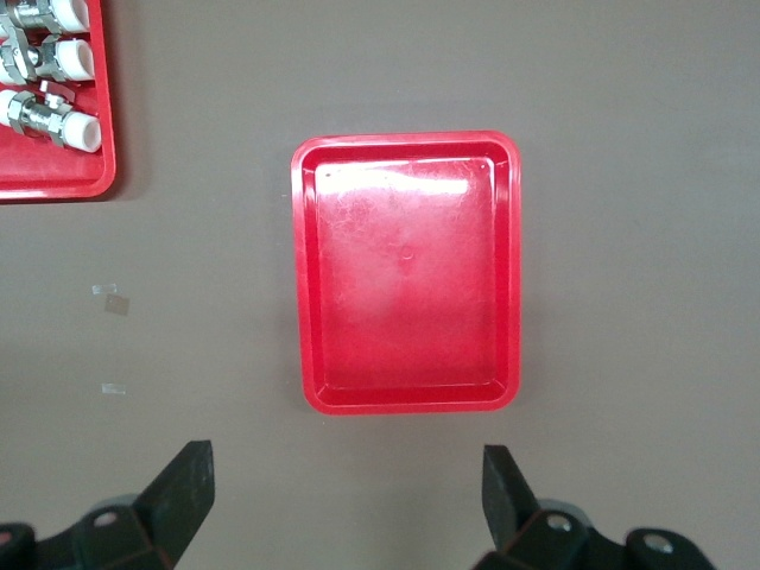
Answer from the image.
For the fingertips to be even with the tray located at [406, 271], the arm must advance 0.409 m.
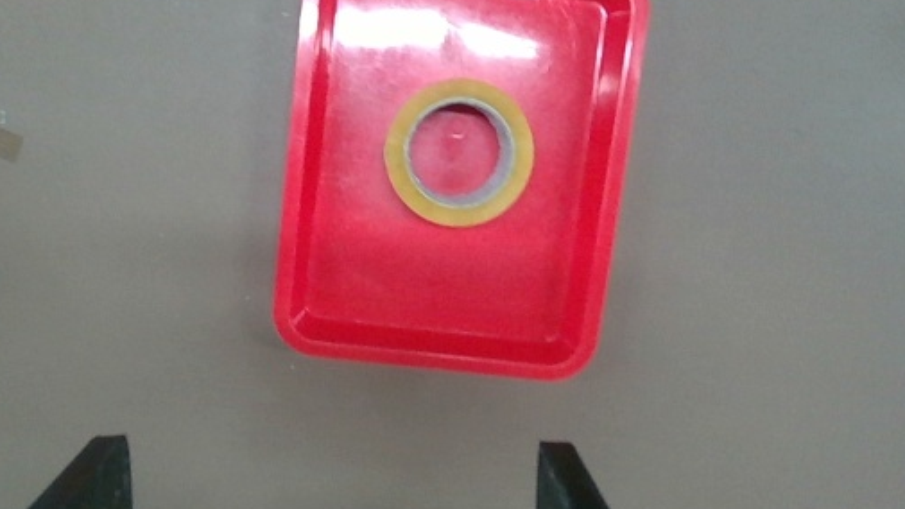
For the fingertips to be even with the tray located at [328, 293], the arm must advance 0.414 m.
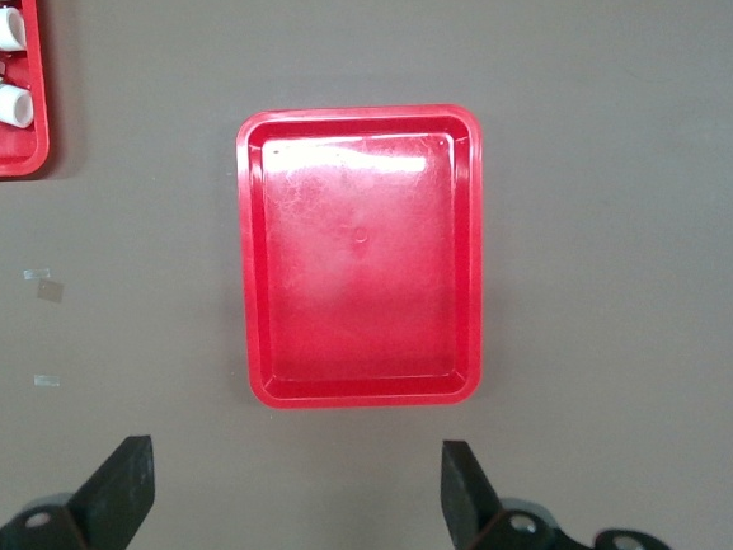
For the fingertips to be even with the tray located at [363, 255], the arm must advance 0.409 m.
